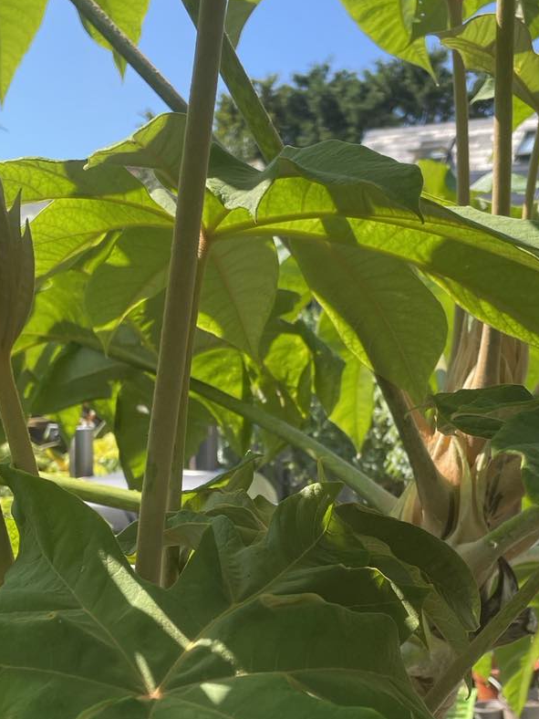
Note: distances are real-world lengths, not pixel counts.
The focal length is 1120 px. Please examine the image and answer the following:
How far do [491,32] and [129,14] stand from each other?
1.19 feet

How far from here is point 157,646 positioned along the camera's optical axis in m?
0.42

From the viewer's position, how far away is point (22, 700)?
374mm

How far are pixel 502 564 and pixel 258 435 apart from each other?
0.63 m

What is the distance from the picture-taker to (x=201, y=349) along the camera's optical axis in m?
0.96

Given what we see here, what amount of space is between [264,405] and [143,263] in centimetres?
41

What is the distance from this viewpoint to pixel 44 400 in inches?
43.0

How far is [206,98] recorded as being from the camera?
1.50 ft

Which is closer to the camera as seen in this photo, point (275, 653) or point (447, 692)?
point (275, 653)

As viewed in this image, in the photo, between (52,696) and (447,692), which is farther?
(447,692)

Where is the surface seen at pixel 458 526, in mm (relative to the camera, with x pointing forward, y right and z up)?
(709, 121, -106)

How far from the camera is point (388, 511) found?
0.80 meters

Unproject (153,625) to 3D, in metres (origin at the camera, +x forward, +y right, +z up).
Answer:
(0.43, -0.05, -0.10)

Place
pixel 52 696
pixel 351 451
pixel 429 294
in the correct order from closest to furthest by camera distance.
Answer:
pixel 52 696
pixel 429 294
pixel 351 451

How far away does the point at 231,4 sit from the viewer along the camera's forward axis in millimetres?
954

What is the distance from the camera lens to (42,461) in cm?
316

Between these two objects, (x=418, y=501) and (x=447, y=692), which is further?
(x=418, y=501)

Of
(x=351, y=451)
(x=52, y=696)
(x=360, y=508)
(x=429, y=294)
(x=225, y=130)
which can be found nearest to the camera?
(x=52, y=696)

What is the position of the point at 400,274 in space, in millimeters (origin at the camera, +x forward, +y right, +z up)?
(686, 80, 51)

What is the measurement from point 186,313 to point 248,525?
0.17 m

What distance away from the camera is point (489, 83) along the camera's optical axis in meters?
1.03

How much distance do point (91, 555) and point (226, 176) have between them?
200mm

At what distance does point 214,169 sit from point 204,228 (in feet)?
0.39
